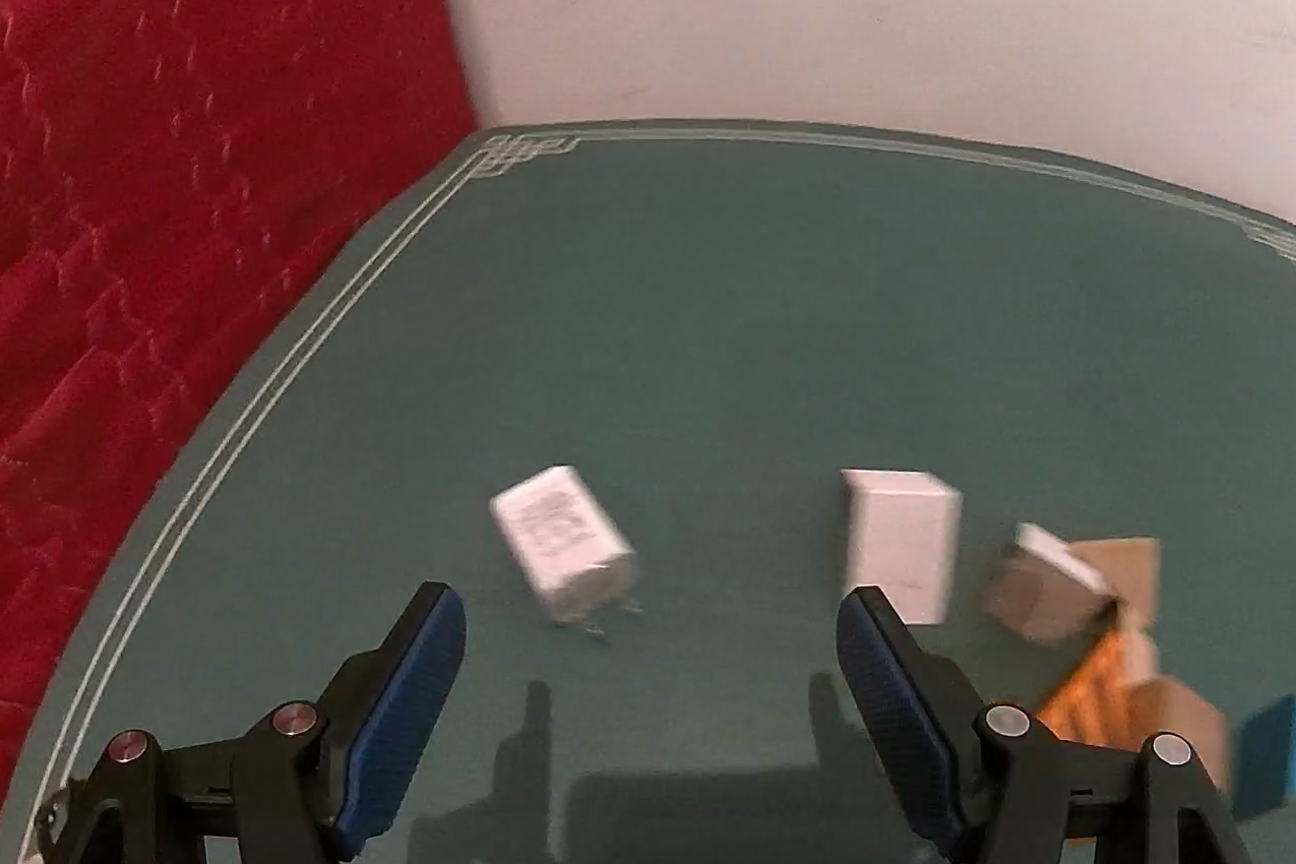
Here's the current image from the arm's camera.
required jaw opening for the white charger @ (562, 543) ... 3.1 centimeters.
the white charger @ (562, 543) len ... 4.8 centimeters.
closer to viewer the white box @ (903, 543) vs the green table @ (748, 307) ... The white box.
